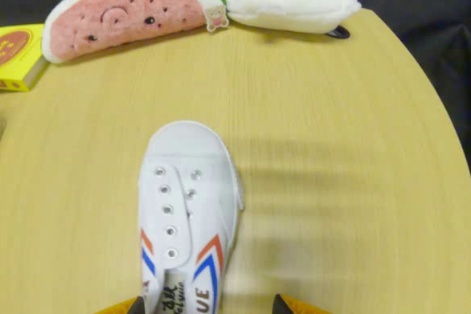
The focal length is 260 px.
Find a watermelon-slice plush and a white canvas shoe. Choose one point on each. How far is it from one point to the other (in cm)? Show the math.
Watermelon-slice plush: at (130, 11), depth: about 25.9 cm
White canvas shoe: at (185, 232), depth: about 18.4 cm
Offset across the image: about 33.2 cm
Depth offset = 25.9 - 18.4 = 7.5 cm
Distance = sqrt(offset across the image^2 + depth offset^2) = sqrt(33.2^2 + 7.5^2) = 34.0 cm
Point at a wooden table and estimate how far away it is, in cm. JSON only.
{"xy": [351, 200], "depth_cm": 21.7}
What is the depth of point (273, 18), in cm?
26.7
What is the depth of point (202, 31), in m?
0.332
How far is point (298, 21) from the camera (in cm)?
26.1
